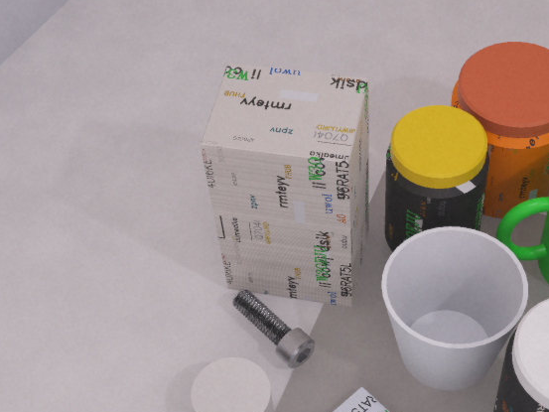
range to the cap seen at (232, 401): 699 millimetres
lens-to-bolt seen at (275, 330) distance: 739 millimetres
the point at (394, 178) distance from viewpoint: 720 millimetres
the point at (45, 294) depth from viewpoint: 795 millimetres
